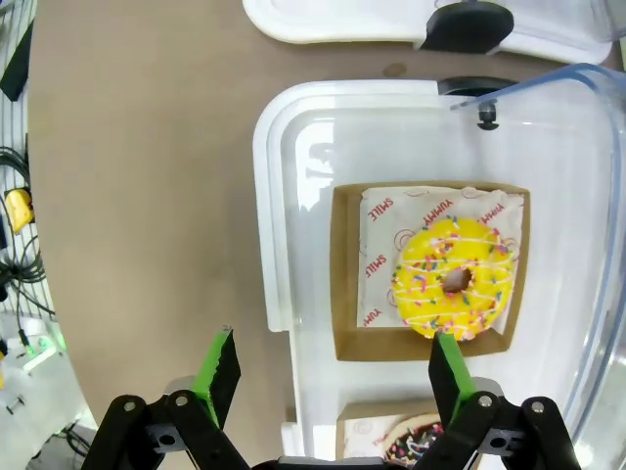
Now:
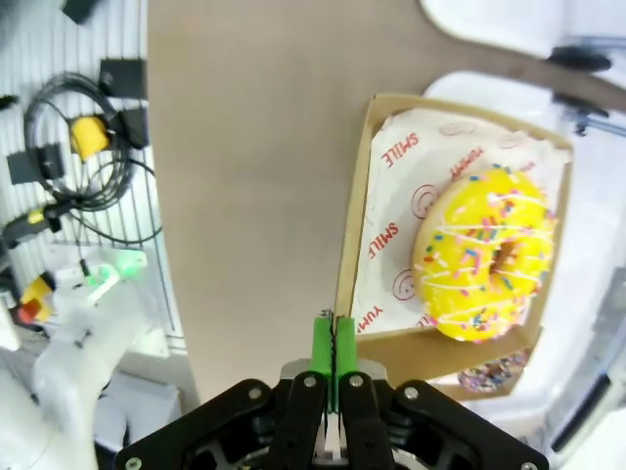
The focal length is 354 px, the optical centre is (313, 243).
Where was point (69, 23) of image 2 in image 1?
[6, 98]
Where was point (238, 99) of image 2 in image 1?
[92, 161]
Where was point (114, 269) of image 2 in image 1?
[52, 342]
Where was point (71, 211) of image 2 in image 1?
[14, 282]
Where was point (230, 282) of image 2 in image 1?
[116, 357]
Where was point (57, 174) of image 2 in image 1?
[2, 245]
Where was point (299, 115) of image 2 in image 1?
[145, 170]
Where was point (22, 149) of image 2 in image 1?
out of view
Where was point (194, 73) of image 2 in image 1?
[59, 140]
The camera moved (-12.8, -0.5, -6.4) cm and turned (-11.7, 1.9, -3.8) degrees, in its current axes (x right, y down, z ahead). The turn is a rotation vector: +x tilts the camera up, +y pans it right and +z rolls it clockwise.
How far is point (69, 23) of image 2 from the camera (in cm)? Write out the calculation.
Match in image 1: (6, 98)
Lens distortion: too large to triangulate
Depth: about 38.1 cm
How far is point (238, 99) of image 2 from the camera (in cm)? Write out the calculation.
Match in image 1: (92, 161)
Lens distortion: too large to triangulate
Depth: about 30.3 cm
